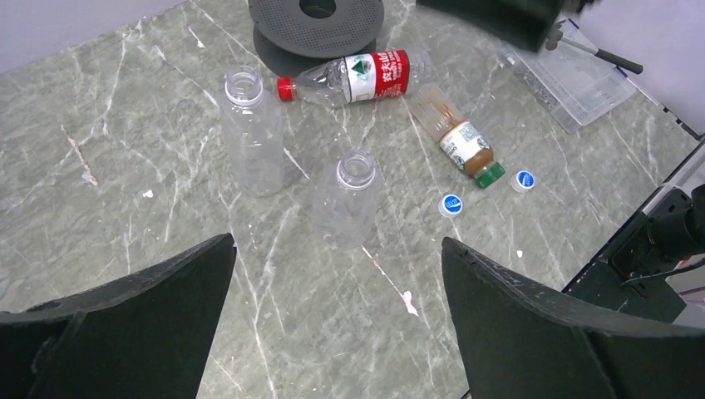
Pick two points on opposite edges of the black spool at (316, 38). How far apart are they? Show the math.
True size: about 19.5 cm
Edges: (253, 38), (376, 38)
Apparent size = 376 - 253 = 123 px
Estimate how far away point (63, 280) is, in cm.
40.8
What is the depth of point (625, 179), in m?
0.573
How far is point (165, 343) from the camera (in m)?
0.095
